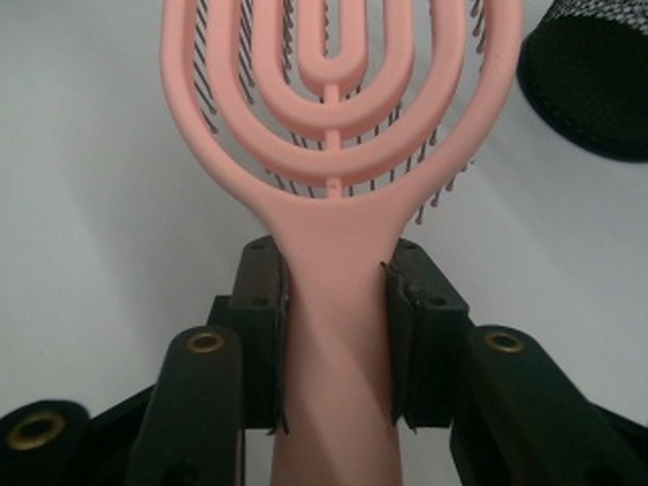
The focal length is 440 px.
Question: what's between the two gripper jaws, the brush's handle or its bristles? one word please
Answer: handle

Question: Find the distance between the hairbrush located at (341, 130) and the camera. Answer in cm.
Answer: 7.6

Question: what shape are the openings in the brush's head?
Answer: they're curved, nested u-shaped slots.

Question: what is distance between the spot at pixel (428, 361) and the spot at pixel (205, 223)
Answer in cm.
Answer: 10.1

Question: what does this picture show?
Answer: a black gripper is holding a pink hairbrush by its handle over a white surface, with part of a black mesh object off to the side.

Question: What is the distance between the spot at pixel (239, 241) and the hairbrush located at (341, 130), measured point to point? Answer in cm.
Answer: 8.1

